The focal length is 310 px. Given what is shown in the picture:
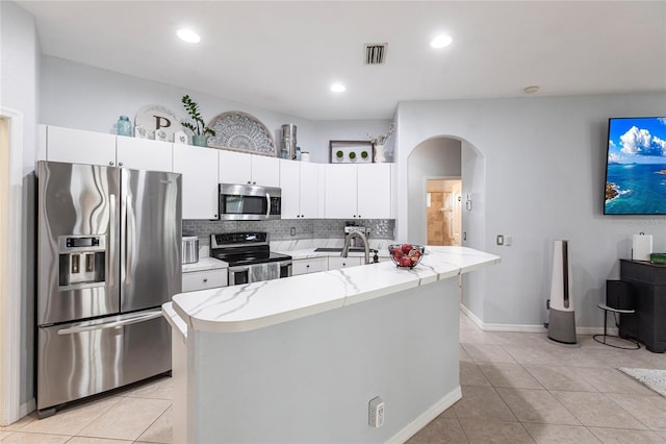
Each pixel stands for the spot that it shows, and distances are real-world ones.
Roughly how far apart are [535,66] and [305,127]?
2.86 m

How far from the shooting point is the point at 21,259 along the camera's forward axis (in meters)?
2.15

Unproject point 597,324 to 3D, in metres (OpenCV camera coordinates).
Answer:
(3.16, 1.22, 3.75)

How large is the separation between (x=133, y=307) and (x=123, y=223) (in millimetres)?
682

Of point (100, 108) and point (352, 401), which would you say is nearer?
point (352, 401)

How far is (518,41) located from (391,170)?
195 centimetres

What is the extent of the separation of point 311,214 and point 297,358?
2952mm

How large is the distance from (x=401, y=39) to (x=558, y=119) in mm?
2478

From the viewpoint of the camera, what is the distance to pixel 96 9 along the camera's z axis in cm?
218

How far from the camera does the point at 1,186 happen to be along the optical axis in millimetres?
2105

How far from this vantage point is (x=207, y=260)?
11.4ft

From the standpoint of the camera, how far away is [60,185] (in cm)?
220

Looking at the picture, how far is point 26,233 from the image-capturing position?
218 cm

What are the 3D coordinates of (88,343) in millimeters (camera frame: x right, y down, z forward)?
(-1794, 891, 2311)

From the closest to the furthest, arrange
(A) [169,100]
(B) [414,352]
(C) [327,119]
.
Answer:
1. (B) [414,352]
2. (A) [169,100]
3. (C) [327,119]

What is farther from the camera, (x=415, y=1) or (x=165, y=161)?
(x=165, y=161)

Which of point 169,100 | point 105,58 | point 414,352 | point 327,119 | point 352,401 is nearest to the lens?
point 352,401

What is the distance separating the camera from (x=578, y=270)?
3.74 metres

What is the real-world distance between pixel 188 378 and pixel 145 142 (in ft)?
8.21

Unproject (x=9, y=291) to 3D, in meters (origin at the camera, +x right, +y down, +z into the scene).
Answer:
(-2.14, 0.46, 2.09)

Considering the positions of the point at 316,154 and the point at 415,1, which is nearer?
the point at 415,1

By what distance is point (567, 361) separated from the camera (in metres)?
3.04

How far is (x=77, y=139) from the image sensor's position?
254 cm
